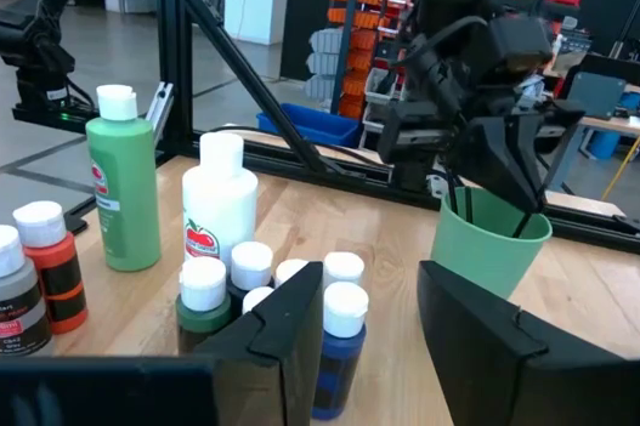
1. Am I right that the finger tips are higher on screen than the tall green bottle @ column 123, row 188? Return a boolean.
False.
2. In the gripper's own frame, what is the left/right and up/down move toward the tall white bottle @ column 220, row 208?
81 mm left; 31 mm down.
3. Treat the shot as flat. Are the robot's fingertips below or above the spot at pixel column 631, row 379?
Above.
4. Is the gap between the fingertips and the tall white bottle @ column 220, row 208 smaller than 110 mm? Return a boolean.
False
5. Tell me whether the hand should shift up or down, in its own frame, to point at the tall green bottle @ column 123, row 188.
Down.
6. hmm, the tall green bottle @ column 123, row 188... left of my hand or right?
Left.
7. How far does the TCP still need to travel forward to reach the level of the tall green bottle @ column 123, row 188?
Approximately 214 mm.
